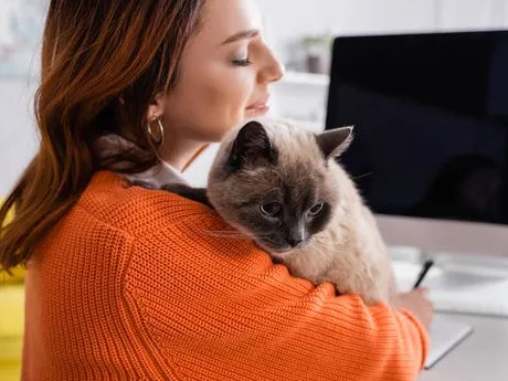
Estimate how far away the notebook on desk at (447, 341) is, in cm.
116.3
